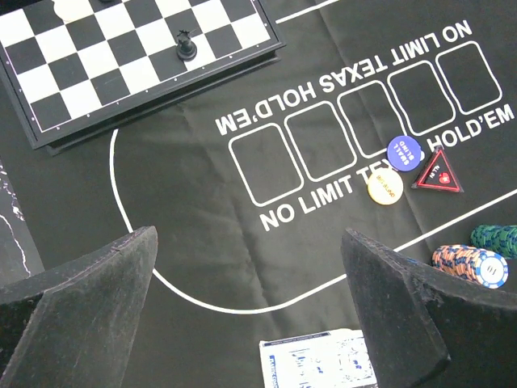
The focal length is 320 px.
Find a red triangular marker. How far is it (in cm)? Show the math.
Pixel: (437, 175)
Opposite edges: (437, 189), (441, 147)
Apparent size = √((441 − 437)² + (189 − 147)²) = 42 px
Actual size ≈ 5.9 cm
Depth = focal length × actual size ÷ apparent size = 320 × 5.9 ÷ 42 = 45.0 cm
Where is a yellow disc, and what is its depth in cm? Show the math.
Pixel: (384, 182)
Opposite edges: (385, 168), (385, 204)
Apparent size = 204 − 168 = 36 px
Actual size ≈ 4.8 cm
Depth = focal length × actual size ÷ apparent size = 320 × 4.8 ÷ 36 = 42.7 cm
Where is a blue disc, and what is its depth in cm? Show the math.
Pixel: (405, 149)
Opposite edges: (404, 136), (404, 170)
Apparent size = 170 − 136 = 34 px
Actual size ≈ 4.7 cm
Depth = focal length × actual size ÷ apparent size = 320 × 4.7 ÷ 34 = 44.2 cm
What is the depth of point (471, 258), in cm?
35.8
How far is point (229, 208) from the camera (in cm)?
39.8
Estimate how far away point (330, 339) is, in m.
0.379
